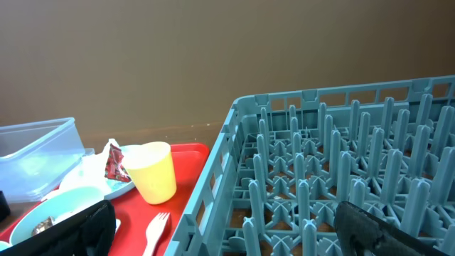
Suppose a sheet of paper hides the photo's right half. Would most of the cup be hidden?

No.

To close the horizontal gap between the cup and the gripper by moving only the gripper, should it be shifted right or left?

Left.

